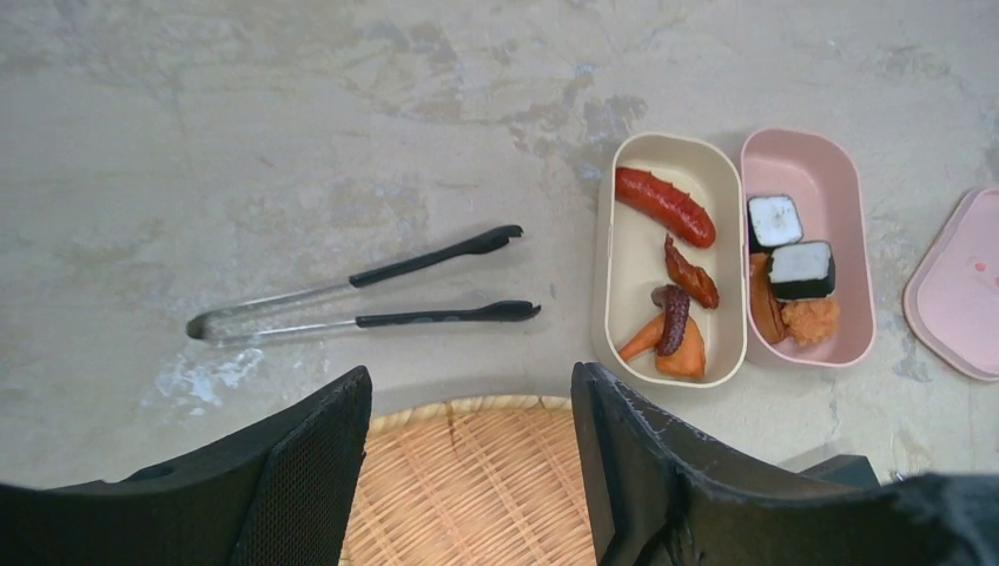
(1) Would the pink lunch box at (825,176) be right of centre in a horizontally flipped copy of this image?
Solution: no
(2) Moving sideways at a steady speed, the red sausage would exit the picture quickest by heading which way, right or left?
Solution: right
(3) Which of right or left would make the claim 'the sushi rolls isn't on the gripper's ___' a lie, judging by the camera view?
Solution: right
